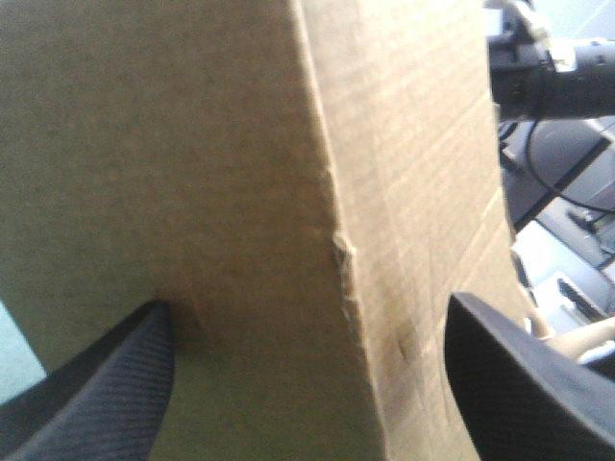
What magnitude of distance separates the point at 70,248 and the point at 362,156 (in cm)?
7.9

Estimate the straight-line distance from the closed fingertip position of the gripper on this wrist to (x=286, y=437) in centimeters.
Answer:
2.8

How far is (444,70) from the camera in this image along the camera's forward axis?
0.476 ft

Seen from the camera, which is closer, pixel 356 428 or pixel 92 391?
pixel 92 391

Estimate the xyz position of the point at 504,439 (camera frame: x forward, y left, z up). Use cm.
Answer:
(9.0, -3.8, -4.4)

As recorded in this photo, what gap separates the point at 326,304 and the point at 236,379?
37 millimetres

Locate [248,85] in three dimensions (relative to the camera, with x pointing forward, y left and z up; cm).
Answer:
(8.9, 1.0, 2.3)

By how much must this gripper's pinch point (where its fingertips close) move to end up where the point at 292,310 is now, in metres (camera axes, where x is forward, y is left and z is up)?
(-0.015, 0.004, 0.009)

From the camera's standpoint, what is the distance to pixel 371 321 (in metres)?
0.105

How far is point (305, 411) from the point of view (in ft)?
0.379

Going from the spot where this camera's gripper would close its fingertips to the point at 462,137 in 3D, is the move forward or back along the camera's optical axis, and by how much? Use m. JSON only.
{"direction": "forward", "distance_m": 0.040}

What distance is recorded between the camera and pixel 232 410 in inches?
4.94

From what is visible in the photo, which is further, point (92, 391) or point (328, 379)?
point (328, 379)

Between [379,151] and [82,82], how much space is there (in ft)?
0.217

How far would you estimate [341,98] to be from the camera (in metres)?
0.094

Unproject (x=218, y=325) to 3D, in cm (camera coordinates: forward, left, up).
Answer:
(11.5, 2.1, -2.9)

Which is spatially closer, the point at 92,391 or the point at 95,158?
the point at 92,391

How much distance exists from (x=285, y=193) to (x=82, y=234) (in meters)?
0.058

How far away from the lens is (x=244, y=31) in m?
0.086

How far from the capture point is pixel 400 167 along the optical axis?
0.118 m

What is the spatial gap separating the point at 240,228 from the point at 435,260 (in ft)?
0.212

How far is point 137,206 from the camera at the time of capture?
11.0cm

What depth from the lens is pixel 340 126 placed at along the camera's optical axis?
0.094m

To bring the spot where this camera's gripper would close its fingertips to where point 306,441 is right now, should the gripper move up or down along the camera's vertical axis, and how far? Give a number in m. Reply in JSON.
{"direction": "down", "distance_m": 0.027}

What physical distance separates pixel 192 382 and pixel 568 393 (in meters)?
0.089
